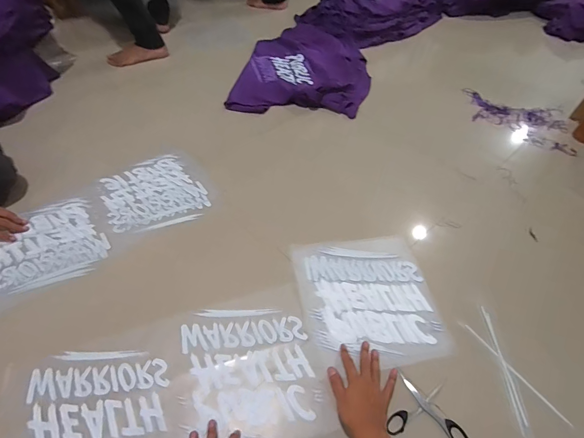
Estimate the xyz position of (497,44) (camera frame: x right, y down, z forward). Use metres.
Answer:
(1.238, -1.054, 1.975)

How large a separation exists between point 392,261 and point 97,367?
0.68 meters

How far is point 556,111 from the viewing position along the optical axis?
1250 millimetres

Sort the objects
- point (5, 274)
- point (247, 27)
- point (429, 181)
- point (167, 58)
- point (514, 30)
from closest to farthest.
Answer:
point (5, 274) → point (429, 181) → point (167, 58) → point (247, 27) → point (514, 30)

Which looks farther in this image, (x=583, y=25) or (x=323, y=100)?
(x=583, y=25)

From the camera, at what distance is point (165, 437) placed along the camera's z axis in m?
0.57

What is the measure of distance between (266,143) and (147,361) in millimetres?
810

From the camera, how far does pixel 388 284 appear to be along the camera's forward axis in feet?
2.50

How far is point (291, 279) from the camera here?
0.77 meters

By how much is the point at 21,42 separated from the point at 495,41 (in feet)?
7.76

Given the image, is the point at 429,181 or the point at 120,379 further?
the point at 429,181

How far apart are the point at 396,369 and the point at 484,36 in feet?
7.12

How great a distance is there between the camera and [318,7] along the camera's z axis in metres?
1.64

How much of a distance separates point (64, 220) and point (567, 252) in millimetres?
1281

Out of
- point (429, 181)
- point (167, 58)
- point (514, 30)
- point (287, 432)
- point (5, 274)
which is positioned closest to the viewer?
point (287, 432)

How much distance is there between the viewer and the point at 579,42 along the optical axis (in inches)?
69.10

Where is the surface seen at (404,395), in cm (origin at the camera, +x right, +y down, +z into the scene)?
(21.4, 33.6, 62.1)

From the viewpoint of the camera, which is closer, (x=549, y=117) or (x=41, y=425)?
(x=41, y=425)

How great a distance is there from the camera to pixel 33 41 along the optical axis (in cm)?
118.5

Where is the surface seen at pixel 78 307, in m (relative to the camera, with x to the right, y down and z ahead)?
(-0.484, 0.200, 0.742)

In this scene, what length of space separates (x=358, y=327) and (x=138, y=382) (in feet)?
1.47

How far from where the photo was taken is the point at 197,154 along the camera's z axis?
1182 mm

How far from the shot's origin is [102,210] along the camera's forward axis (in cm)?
88.3
